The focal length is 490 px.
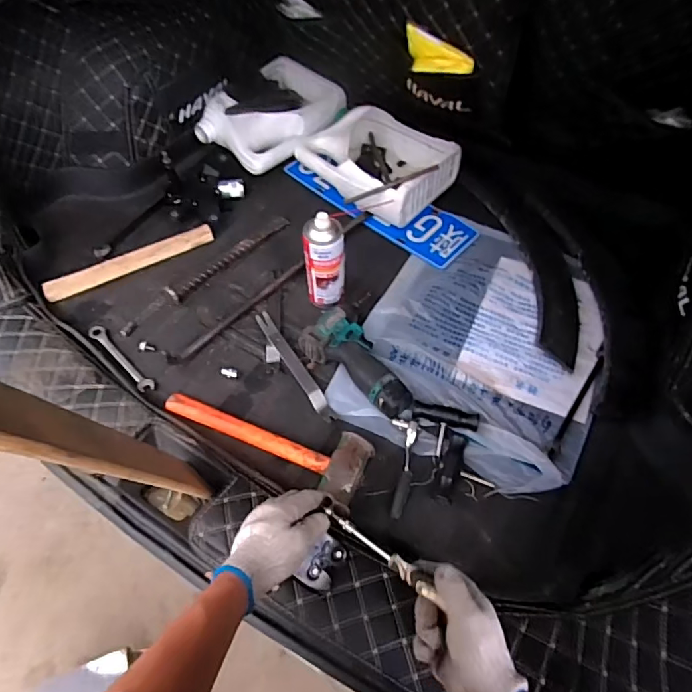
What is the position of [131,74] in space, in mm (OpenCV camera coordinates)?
(-400, -507, 915)

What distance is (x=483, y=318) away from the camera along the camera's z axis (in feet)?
2.82

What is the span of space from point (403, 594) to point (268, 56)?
3.691ft

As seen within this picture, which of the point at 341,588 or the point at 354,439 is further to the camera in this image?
the point at 354,439

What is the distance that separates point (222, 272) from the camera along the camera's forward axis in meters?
0.91

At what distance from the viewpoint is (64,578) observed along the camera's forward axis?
4.323ft

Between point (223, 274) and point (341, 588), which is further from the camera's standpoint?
point (223, 274)

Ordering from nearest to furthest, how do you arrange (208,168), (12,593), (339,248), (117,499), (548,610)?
(548,610) < (117,499) < (339,248) < (208,168) < (12,593)

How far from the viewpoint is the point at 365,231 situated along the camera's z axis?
3.219 ft

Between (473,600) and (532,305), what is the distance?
1.781 feet

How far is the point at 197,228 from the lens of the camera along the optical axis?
3.142ft

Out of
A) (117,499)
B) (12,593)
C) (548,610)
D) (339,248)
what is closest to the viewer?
(548,610)

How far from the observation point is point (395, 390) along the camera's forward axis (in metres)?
0.74

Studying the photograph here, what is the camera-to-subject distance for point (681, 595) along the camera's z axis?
40.8cm

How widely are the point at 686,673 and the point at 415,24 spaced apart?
2.965 ft

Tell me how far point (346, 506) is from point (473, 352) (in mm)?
342

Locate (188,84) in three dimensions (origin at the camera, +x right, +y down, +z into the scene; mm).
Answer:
(-326, -544, 1019)

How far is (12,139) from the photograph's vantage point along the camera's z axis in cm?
87.1

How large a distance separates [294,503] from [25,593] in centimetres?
113.9

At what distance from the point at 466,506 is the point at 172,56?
0.99m

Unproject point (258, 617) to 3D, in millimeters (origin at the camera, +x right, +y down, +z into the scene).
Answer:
(-104, 322, 582)

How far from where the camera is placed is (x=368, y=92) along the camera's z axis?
1053 millimetres

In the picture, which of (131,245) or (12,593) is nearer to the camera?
(131,245)
